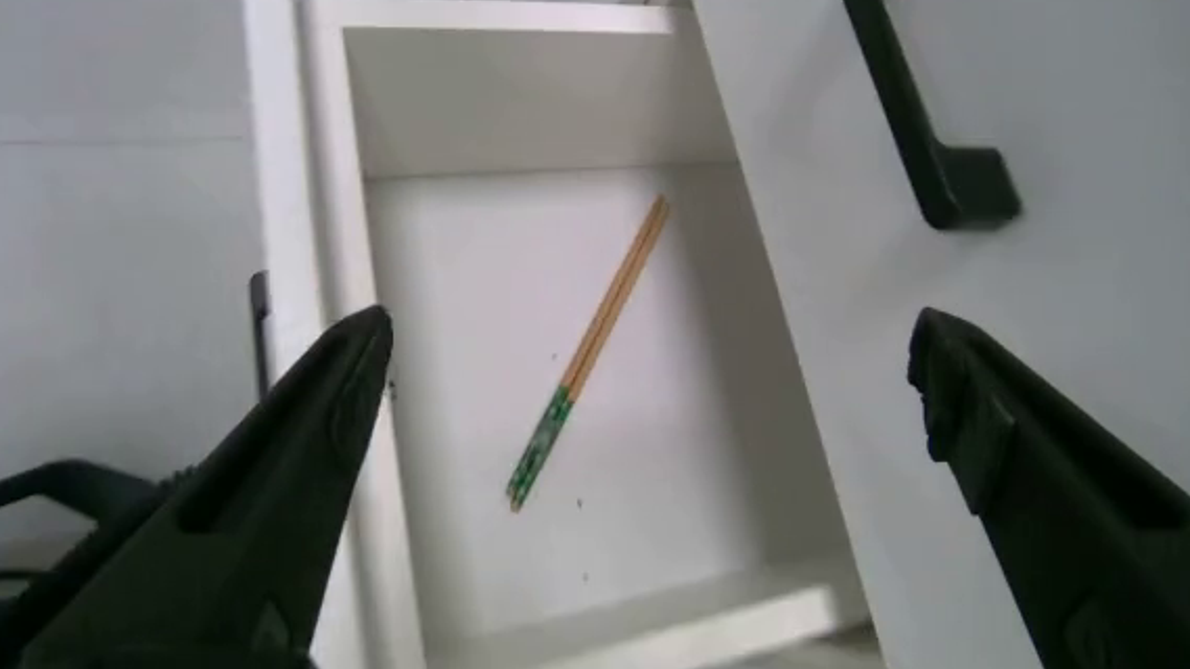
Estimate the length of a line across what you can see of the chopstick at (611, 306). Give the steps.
Real size ≈ 23.5 cm
Opposite edges: (510, 502), (666, 201)
Size in pixels = √((666 - 510)² + (502 - 201)²) = 339 px
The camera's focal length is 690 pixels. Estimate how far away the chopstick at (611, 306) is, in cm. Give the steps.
Depth = focal length · real size / size in pixels = 690 · 23.5 / 339 = 47.8 cm
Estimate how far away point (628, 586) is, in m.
0.418
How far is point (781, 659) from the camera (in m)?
0.319
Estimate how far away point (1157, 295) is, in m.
0.149
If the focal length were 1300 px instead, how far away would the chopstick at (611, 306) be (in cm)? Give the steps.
Depth = focal length · real size / size in pixels = 1300 · 23.5 / 339 = 90.1 cm
